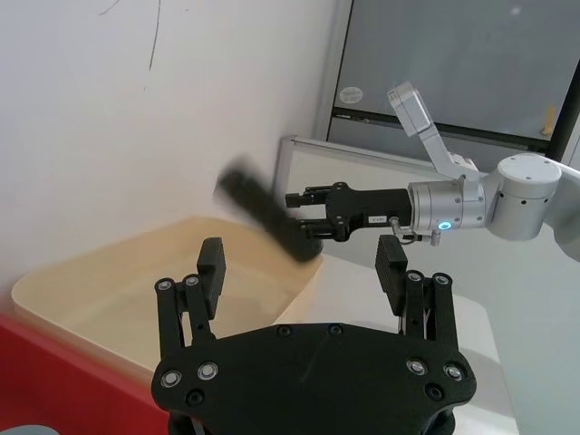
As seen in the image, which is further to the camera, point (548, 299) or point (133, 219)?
point (548, 299)

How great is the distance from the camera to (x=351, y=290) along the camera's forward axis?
678 millimetres

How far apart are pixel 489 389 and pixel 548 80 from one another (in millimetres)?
812

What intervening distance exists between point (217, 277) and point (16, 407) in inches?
10.56

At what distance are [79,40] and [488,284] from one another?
0.83 meters

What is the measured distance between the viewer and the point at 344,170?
32.07 inches

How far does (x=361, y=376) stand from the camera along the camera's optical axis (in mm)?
105

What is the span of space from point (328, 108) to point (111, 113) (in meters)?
0.73

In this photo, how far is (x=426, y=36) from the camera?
3.106ft

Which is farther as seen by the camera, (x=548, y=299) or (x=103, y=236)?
(x=548, y=299)

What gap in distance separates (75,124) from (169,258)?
0.26m

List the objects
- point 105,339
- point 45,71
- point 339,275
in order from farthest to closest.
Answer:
point 339,275 > point 105,339 > point 45,71

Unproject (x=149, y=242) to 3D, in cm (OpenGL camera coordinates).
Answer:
(-21.1, -3.6, -53.5)

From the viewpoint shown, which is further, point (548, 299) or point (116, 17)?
point (548, 299)

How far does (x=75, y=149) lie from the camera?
383 millimetres

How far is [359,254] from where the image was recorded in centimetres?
84.9

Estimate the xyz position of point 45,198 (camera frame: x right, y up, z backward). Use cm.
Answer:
(-25.1, 2.1, -36.4)

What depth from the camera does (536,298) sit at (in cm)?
74.1

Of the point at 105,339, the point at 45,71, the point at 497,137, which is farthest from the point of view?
the point at 497,137

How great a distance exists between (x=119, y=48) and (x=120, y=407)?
361 mm

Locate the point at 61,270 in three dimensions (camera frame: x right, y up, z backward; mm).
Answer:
(-258, -59, -399)

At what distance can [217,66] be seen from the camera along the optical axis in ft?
1.84

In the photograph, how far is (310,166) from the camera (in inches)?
33.32
